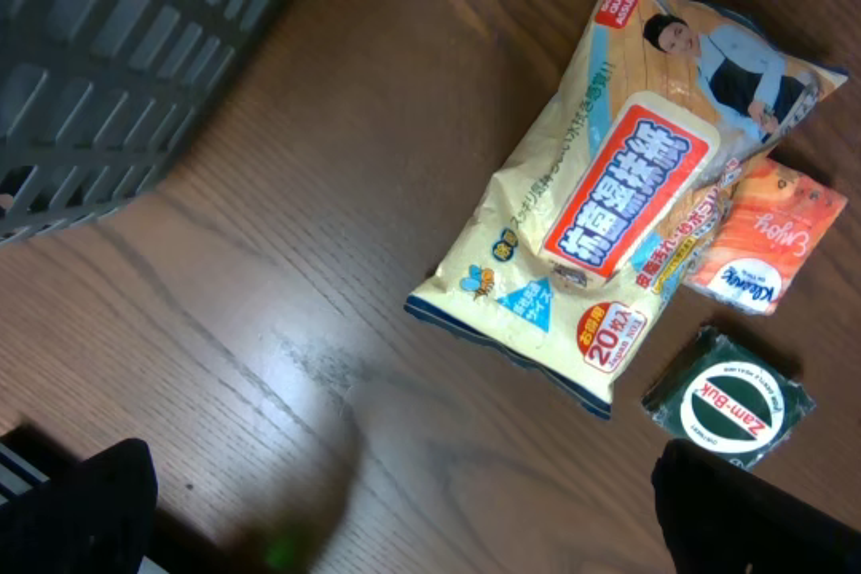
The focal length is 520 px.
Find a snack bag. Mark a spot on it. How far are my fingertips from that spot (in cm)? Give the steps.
Where the fingertips would meet: at (394, 471), depth ≈ 9.5 cm
Snack bag: at (680, 96), depth ≈ 23.9 cm
Ahead = object depth - fingertip depth = 23.9 - 9.5 = 14.4 cm
Right of the fingertips ≈ 13.1 cm
Down from the fingertips ≈ -12.3 cm
Total distance = sqrt(ahead^2 + right^2 + down^2) = sqrt(14.4^2 + 13.1^2 + (-12.3)^2) = 23.0 cm
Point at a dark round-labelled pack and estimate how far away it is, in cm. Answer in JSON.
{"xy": [723, 401], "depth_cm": 28.8}
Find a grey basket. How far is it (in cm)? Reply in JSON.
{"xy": [50, 93], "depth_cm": 16.6}
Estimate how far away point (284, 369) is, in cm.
33.6
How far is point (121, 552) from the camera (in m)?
0.09
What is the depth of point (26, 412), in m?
0.36
